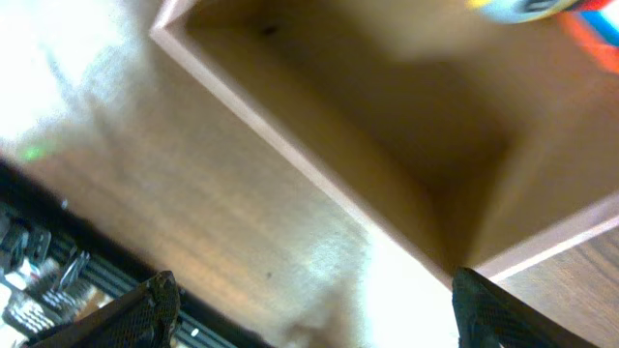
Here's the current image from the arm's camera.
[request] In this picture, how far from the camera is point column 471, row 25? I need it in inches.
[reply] Maybe 7.4 inches.
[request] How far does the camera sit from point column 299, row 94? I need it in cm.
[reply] Roughly 19.4 centimetres from the viewpoint.
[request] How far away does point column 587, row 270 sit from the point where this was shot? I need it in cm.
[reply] Its depth is about 24.0 centimetres.
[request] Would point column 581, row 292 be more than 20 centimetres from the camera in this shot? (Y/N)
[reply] Y
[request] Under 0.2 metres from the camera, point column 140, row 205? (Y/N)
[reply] N
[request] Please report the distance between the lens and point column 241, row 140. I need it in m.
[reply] I'd say 0.261 metres.
